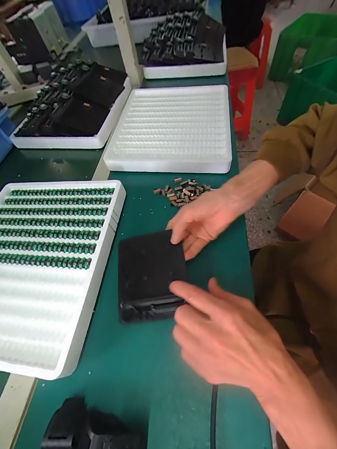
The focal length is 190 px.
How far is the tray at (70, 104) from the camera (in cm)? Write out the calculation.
Opposite edges: (11, 140), (128, 78)
Real size ≈ 40.5 cm
Apparent size = √((128 − 11)² + (140 − 78)²) = 132 px
Depth = focal length × real size / apparent size = 190 × 40.5 / 132 = 58.3 cm
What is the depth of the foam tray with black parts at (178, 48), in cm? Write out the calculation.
Opposite edges: (141, 49), (226, 49)
Real size ≈ 31.3 cm
Apparent size = 226 − 141 = 85 px
Depth = focal length × real size / apparent size = 190 × 31.3 / 85 = 70.0 cm
